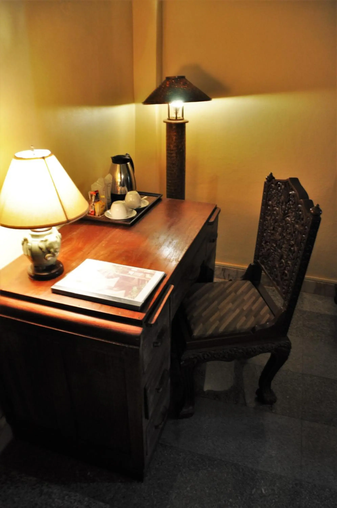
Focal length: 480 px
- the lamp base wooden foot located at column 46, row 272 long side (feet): 0.5
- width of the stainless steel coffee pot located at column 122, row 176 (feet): 0.4
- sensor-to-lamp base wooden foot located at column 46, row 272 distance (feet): 6.1
